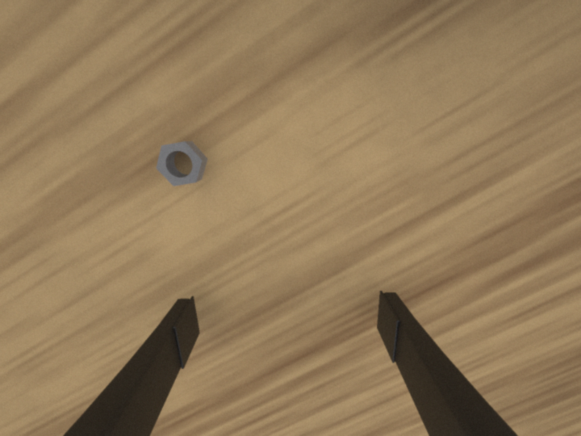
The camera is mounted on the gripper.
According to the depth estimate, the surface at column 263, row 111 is 8.6 cm from the camera.
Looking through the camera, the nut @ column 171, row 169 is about 8.6 cm away.
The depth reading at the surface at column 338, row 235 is 9.9 cm.
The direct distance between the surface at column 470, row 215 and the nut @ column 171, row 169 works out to 10.7 cm.
